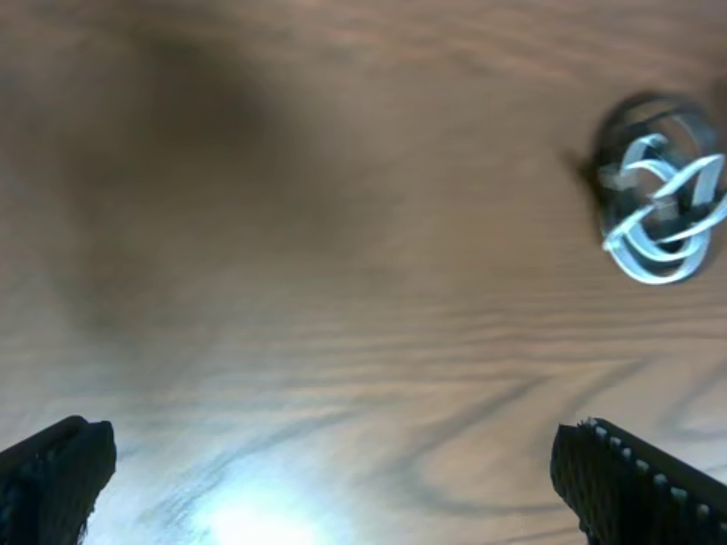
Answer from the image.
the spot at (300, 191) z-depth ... 24.7 cm
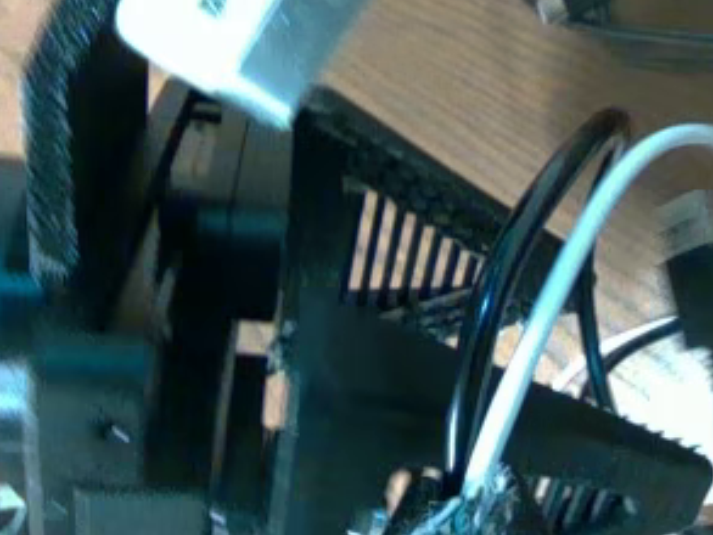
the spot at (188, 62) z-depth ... 9.4 cm
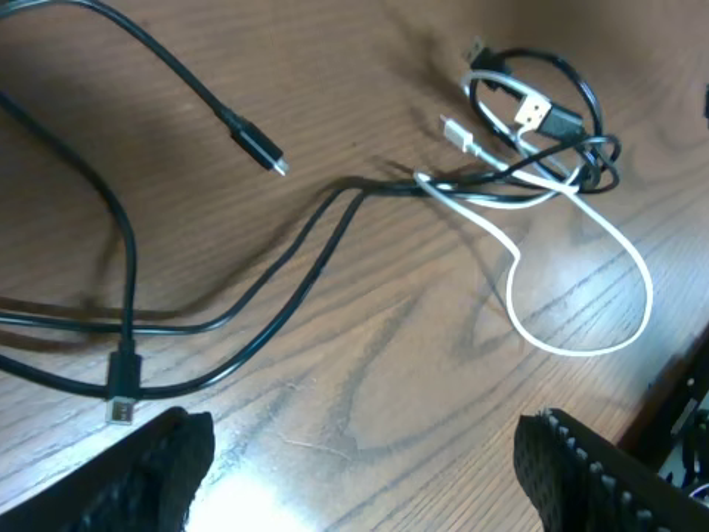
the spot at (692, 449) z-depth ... 35.6 cm
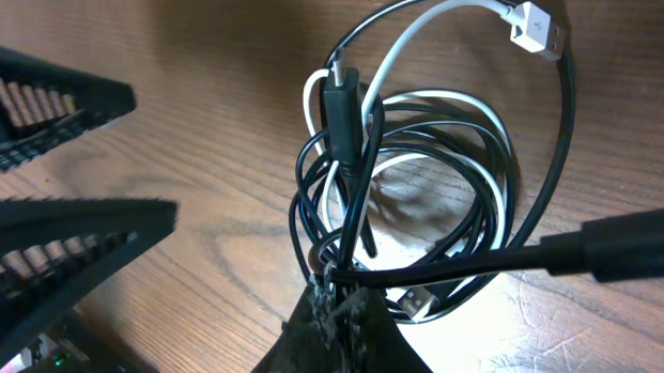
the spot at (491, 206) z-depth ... 15.2 cm
